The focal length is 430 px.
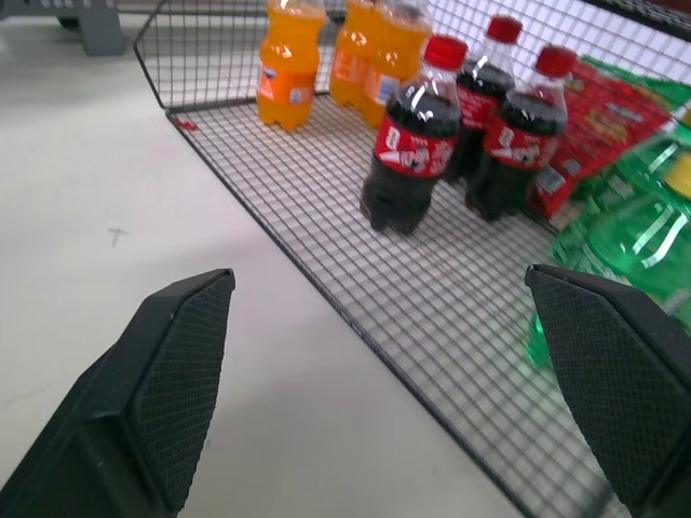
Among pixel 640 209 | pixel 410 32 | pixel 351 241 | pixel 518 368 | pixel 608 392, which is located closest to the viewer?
pixel 608 392

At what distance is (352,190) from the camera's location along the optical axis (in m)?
0.416

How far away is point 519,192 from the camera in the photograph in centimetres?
38.5

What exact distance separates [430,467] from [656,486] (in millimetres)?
184

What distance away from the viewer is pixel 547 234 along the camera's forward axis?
42.5 centimetres

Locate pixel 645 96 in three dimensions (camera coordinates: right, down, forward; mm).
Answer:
(304, -162, 423)

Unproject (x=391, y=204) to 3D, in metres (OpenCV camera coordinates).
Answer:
(0.040, -0.043, 0.339)

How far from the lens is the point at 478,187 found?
0.393 metres

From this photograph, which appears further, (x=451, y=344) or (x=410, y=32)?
(x=410, y=32)

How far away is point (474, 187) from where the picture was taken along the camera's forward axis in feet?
1.302

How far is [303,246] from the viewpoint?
1.122 feet

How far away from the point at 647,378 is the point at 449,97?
0.931 feet

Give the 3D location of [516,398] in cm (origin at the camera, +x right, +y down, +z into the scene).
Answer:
(11.4, 9.1, 27.5)

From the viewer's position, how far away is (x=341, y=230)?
0.368m

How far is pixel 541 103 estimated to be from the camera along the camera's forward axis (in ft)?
1.152

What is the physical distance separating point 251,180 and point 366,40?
8.65 inches

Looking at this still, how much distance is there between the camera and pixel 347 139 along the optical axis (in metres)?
0.492

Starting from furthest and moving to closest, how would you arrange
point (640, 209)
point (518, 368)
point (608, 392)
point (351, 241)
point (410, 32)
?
point (410, 32)
point (351, 241)
point (518, 368)
point (640, 209)
point (608, 392)

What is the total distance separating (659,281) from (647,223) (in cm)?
3.0

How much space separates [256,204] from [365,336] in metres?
0.157

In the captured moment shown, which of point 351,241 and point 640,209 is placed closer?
point 640,209

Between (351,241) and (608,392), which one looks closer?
(608,392)

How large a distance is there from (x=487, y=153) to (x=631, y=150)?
0.107m
